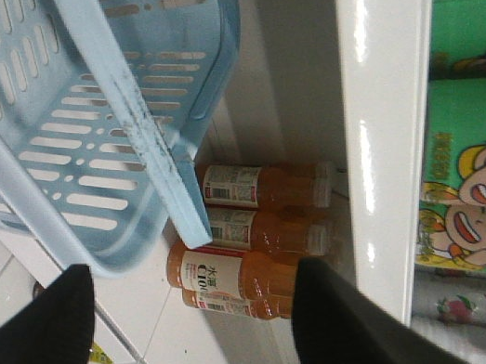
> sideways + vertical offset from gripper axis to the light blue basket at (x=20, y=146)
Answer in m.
Aligning the claw with the light blue basket at (x=20, y=146) in the gripper frame takes 0.137 m to the left and 0.042 m down.
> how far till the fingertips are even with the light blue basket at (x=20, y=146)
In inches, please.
Moving straight along its axis, the tool tip reaches the level of the light blue basket at (x=20, y=146) after 10.3 in.
